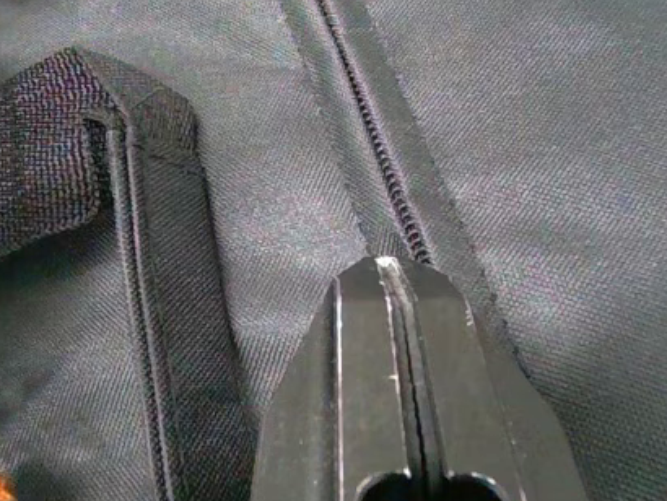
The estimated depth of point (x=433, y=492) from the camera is 6.2 centimeters.
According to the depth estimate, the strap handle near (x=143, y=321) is 9.8 centimeters from the camera.
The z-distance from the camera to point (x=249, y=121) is 12.3 centimeters.
